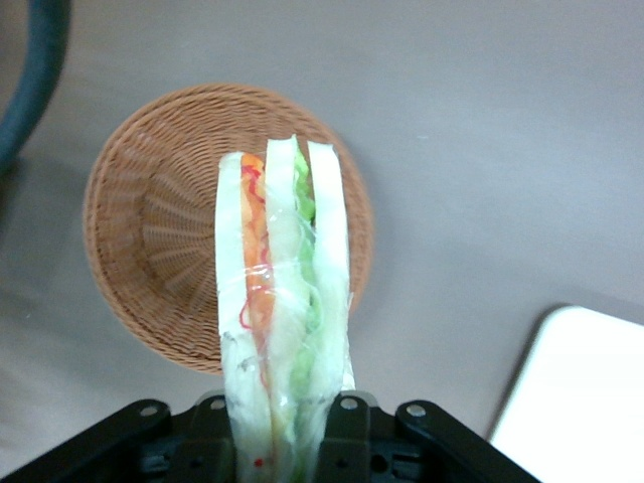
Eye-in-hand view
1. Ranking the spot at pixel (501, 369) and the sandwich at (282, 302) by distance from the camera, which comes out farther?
spot at pixel (501, 369)
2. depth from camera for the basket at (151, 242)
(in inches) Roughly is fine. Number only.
17
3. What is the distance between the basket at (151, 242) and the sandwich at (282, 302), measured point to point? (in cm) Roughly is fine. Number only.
37
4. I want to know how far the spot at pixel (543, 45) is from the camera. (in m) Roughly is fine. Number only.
0.38
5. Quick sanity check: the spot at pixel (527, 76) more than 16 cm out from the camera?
yes
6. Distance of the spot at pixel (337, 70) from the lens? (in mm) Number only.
399
